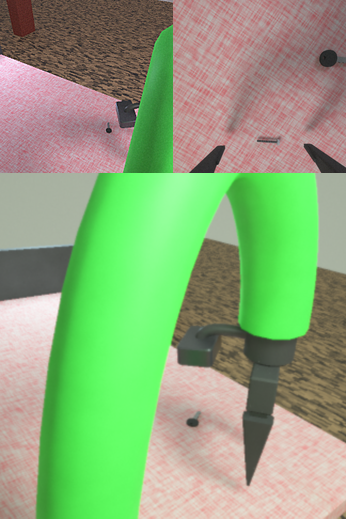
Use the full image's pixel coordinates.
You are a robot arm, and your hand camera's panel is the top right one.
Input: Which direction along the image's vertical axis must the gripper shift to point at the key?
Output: up
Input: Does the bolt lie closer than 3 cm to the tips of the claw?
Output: yes
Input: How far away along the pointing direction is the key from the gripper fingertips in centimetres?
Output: 1.1 cm
